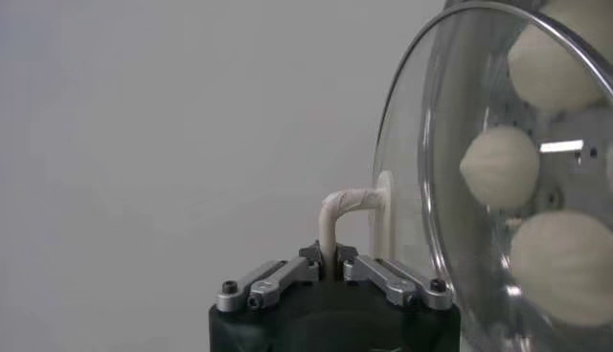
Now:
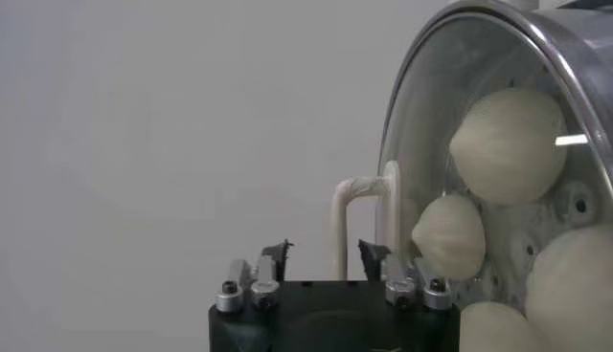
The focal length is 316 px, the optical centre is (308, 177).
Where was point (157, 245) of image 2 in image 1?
[191, 214]
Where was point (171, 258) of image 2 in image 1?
[206, 227]
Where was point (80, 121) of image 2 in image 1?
[113, 94]
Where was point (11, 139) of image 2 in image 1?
[47, 114]
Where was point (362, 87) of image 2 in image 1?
[387, 51]
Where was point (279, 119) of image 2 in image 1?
[306, 85]
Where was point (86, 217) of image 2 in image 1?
[121, 189]
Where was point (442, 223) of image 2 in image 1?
[495, 147]
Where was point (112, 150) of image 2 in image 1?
[144, 122]
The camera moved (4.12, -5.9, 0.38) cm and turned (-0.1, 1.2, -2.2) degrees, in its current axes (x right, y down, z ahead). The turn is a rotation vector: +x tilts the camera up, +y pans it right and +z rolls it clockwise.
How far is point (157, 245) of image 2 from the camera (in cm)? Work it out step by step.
In image 1: (191, 214)
Lens distortion: small
With the camera's turn undone = (191, 214) rotated by (0.1, -1.2, 2.2) degrees = (182, 209)
Parallax in y = 209 − 245 = -36 px
Pixels from centre = 209 − 177 = 32 px
Depth = (focal length × move down − pixels from centre × move ahead) / parallax = (316 × (-5.9) − 32 × 0.38) / (-36) = (-1864.4 − 12.16) / (-36) = -1876.56 / (-36) = 52.1 cm
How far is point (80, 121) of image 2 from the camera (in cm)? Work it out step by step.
In image 1: (113, 94)
Lens distortion: small
With the camera's turn undone = (113, 94) rotated by (0.1, -1.2, 2.2) degrees = (107, 85)
Parallax in y = 85 − 121 = -36 px
Pixels from centre = 85 − 177 = -92 px
Depth = (focal length × move down − pixels from centre × move ahead) / parallax = (316 × (-5.9) − (-92) × 0.38) / (-36) = (-1864.4 − (-34.96)) / (-36) = -1829.44 / (-36) = 50.8 cm
